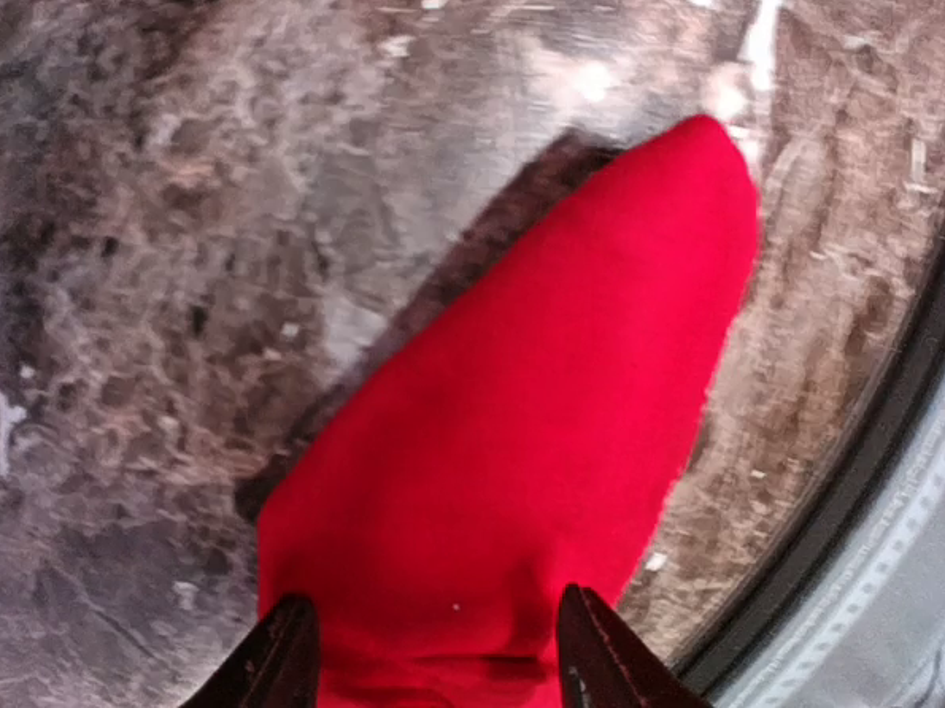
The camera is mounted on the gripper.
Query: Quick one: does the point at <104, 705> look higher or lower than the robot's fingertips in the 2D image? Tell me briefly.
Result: In the 2D image, the point at <104, 705> appears lower than the robot's fingertips.
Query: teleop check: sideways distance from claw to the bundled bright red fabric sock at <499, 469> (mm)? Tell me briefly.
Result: Estimate: 10mm to the right.
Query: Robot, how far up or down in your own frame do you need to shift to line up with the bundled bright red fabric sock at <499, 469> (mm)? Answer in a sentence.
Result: The bundled bright red fabric sock at <499, 469> is 29mm up.
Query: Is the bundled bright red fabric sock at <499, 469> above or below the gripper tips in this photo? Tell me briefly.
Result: In the photo, the bundled bright red fabric sock at <499, 469> is above the gripper tips.
